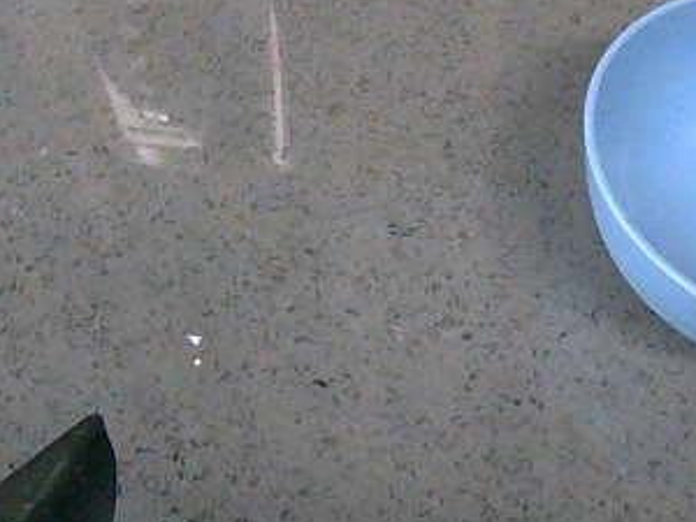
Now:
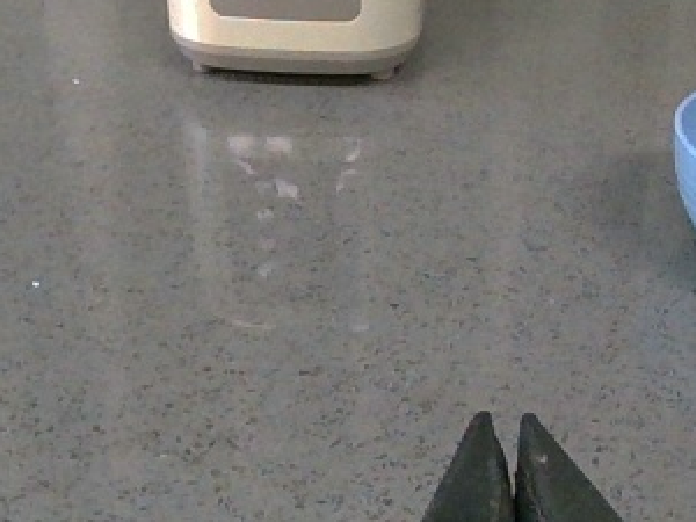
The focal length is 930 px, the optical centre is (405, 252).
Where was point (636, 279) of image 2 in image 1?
[519, 293]
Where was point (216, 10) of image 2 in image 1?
out of view
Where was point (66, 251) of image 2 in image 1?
out of view
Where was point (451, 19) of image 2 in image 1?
out of view
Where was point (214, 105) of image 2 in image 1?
out of view
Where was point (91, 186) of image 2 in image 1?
out of view
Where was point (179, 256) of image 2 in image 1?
out of view
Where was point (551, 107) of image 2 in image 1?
out of view
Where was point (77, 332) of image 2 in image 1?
out of view
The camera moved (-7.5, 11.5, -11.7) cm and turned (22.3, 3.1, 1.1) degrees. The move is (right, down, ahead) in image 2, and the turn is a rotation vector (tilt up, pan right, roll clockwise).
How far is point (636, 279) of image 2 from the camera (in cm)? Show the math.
Match in image 1: (519, 293)
Lens distortion: small
With the camera's turn undone = (519, 293) rotated by (-22.3, -3.1, -1.1) degrees = (481, 679)
Disparity in y = 679 - 279 = 400 px
Pixels from centre = 679 - 252 = 427 px
Depth = (focal length * move down - pixels from centre * move ahead) / disparity = (930 * 11.5 - 427 * (-11.7)) / 400 = (10695 - (-4995.9)) / 400 = 15690.9 / 400 = 39.2 cm
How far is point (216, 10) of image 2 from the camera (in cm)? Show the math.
Match in image 1: out of view, so can't triangulate
Estimated depth: about 51.6 cm
